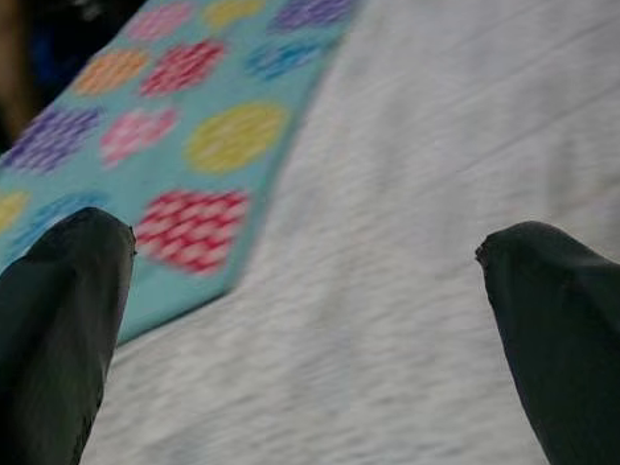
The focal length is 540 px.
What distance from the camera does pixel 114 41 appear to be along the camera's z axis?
3.128ft

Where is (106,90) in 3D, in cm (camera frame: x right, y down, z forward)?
(-32.8, -22.8, 84.2)

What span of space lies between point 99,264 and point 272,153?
55.3 centimetres

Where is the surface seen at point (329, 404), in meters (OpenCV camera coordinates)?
(0.014, 0.129, 0.411)

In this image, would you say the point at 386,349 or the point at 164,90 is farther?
the point at 164,90

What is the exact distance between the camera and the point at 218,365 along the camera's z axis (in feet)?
1.500

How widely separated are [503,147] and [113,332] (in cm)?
51.7

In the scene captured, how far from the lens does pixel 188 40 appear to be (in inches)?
34.94

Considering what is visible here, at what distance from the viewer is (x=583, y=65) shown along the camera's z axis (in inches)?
23.74

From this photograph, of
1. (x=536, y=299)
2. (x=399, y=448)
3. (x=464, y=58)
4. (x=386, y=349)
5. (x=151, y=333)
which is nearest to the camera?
(x=536, y=299)

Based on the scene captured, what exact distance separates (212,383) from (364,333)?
13.2 cm

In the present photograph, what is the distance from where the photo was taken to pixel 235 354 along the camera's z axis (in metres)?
0.460

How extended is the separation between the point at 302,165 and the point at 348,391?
0.891 feet

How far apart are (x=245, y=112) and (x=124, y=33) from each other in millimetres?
425

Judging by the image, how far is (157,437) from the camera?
0.426m

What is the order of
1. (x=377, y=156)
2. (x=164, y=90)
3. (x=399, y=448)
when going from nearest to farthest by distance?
(x=399, y=448), (x=377, y=156), (x=164, y=90)

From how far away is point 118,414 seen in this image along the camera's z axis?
1.467ft

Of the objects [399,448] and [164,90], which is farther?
[164,90]

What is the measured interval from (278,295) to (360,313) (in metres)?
0.079

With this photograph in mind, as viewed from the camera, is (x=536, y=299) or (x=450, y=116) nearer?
(x=536, y=299)

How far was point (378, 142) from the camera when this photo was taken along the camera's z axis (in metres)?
0.598

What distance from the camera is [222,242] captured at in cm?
54.6

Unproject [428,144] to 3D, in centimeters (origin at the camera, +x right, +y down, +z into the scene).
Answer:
(12.3, -9.1, 57.5)
